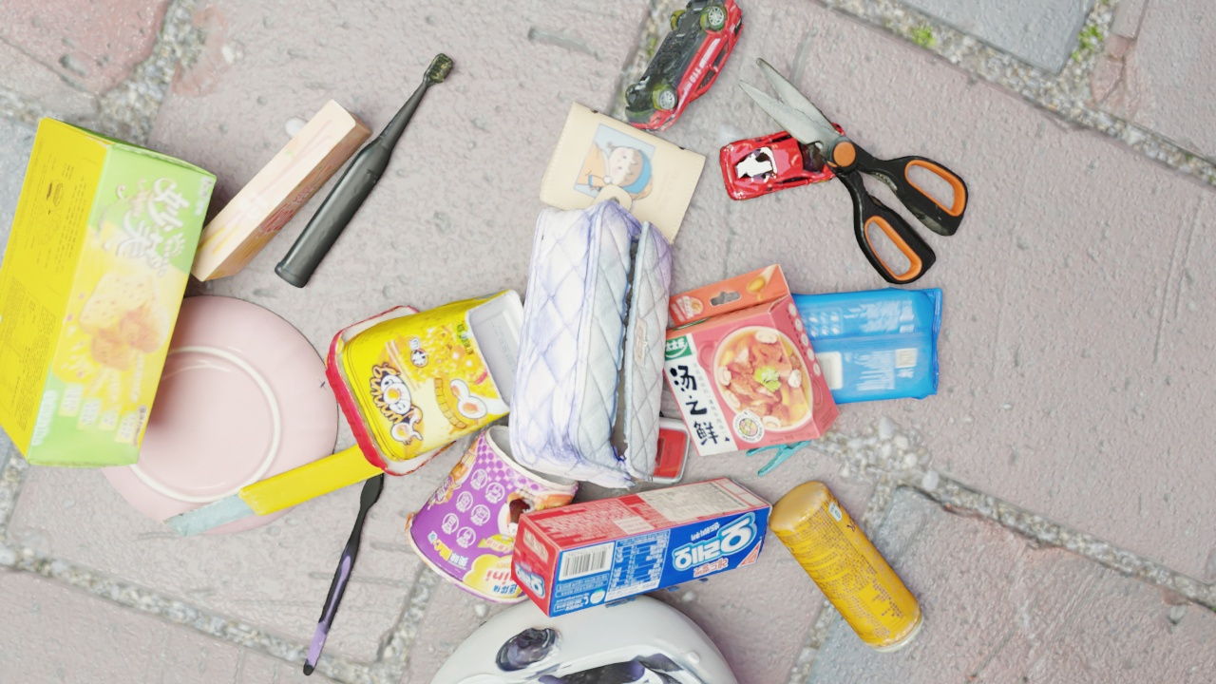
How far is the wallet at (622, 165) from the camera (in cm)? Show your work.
Opposite edges: (552, 152), (689, 206)
Physical size across the line of sight ≈ 11.6 cm
Apparent size = √((689 - 552)² + (206 - 152)²) = 147 px
Focal length ≈ 870 px
Distance from the camera = focal length × physical size / apparent size = 870 × 11.6 / 147 = 68.7 cm
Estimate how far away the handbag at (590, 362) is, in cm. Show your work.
Opposite edges: (603, 201), (579, 481)
Physical size across the line of sight ≈ 20.2 cm
Apparent size = √((603 - 579)² + (481 - 201)²) = 281 px
Distance from the camera = focal length × physical size / apparent size = 870 × 20.2 / 281 = 62.5 cm
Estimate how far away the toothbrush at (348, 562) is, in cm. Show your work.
Opposite edges: (377, 475), (303, 673)
Physical size across the line of sight ≈ 17.4 cm
Apparent size = √((377 - 303)² + (673 - 475)²) = 211 px
Distance from the camera = focal length × physical size / apparent size = 870 × 17.4 / 211 = 71.7 cm
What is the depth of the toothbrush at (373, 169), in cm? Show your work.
Opposite edges: (447, 55), (286, 281)
Physical size across the line of sight ≈ 21.4 cm
Apparent size = √((447 - 286)² + (281 - 55)²) = 277 px
Distance from the camera = focal length × physical size / apparent size = 870 × 21.4 / 277 = 67.2 cm
